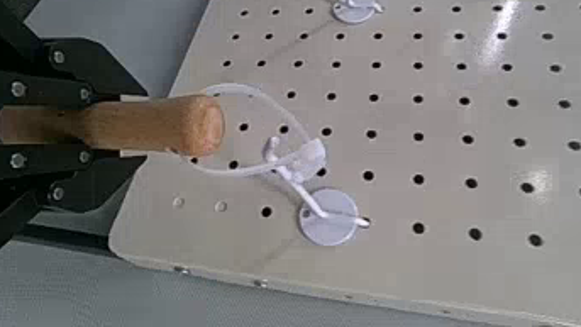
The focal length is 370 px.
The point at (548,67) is 0.0 cm above the tabletop.
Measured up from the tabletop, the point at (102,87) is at 12.4 cm.
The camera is 20.7 cm above the tabletop.
